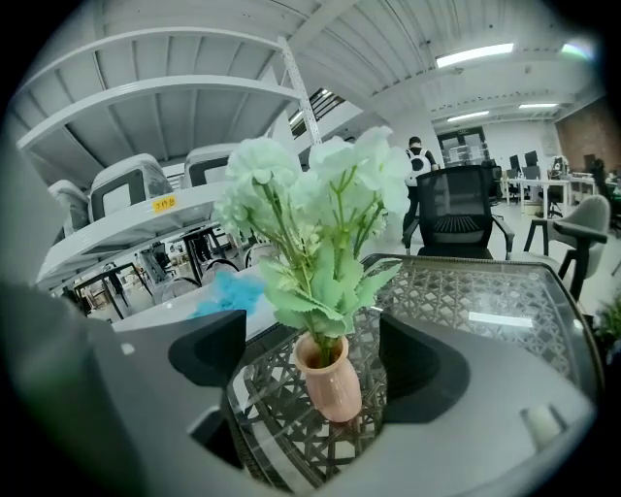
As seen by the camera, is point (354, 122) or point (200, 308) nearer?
point (200, 308)

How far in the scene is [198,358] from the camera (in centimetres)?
4.0

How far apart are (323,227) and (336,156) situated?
0.127 feet

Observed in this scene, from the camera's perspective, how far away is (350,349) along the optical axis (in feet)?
0.749

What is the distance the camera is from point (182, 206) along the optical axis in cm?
28.6

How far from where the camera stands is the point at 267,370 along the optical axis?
0.709 ft

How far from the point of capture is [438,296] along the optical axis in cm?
27.0

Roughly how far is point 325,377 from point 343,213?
4.79 inches

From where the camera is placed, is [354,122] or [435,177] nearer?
[435,177]

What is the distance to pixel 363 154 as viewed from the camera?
0.065 metres

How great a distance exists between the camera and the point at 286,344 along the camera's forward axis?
0.274 metres

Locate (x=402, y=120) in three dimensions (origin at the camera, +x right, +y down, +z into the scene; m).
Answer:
(2.267, -3.061, 2.683)

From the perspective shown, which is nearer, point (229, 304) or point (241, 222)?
point (241, 222)

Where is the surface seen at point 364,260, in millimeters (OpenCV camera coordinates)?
(202, 67, 542)

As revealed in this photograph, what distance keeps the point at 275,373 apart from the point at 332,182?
307 mm

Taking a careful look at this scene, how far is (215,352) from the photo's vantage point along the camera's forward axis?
50mm

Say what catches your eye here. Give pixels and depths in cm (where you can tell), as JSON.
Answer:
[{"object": "vase", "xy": [333, 383]}, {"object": "flowers", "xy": [311, 195], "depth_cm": 7.7}]

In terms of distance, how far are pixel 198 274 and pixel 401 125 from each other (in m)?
5.102
